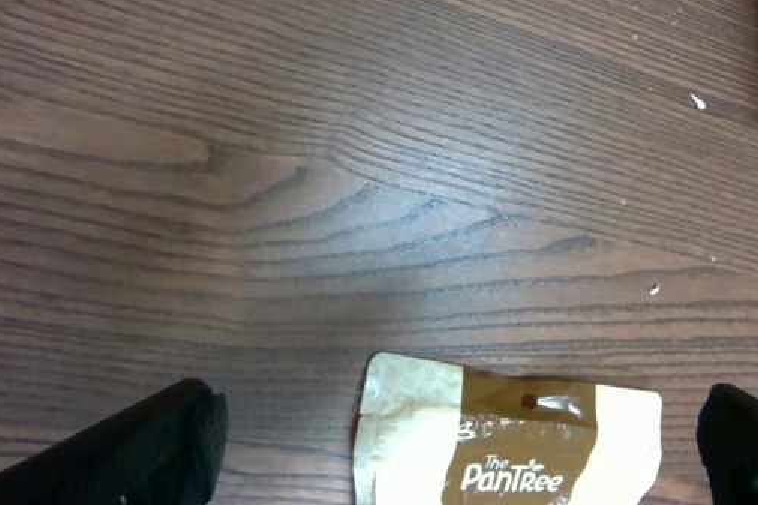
gripper has to go right for the packet near column 475, row 438? Reply YES or NO.
YES
How far in front of the end effector tip, along its axis, is the packet near column 475, row 438? Roughly is fine.
0.09 metres
